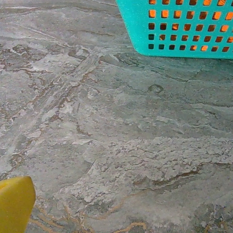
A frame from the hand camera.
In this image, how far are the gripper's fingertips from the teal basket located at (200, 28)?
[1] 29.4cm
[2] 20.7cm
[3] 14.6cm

3

